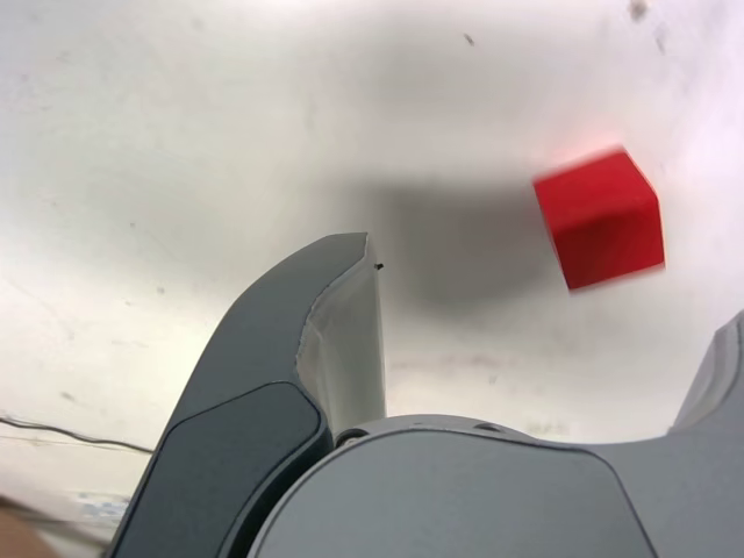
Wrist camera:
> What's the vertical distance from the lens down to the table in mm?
190
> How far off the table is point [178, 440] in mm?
158
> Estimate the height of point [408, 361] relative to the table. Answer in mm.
0
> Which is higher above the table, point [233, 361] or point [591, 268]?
point [233, 361]
